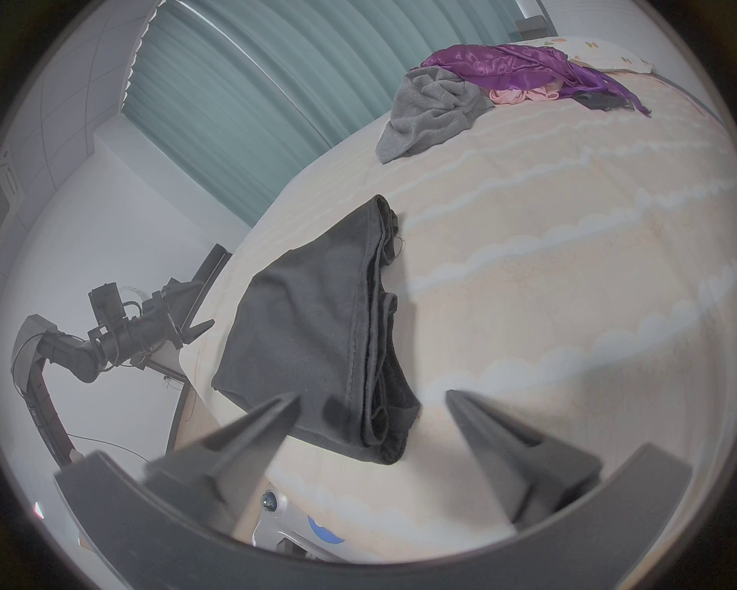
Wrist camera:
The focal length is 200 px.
Query: What's the range from the camera to the point at x=413, y=150? Answer in cm. Number only.
Result: 27.4
Query: In this picture, how far from the camera is the point at x=417, y=313? Answer in cm. Number only.
Result: 13.1
Query: I need to know which of the point at x=527, y=331 and the point at x=354, y=115 is farther from the camera.
Result: point at x=354, y=115
Query: How far away does the point at x=213, y=260 sit from the point where this was shot? Answer in cm. Number only.
Result: 196.5
Query: How far is the point at x=354, y=115 located from the point at x=417, y=313? Answer in cm. Number only.
Result: 165.4
Query: What's the depth of the point at x=464, y=383 in this frame? Answer in cm. Number only.
Result: 9.0
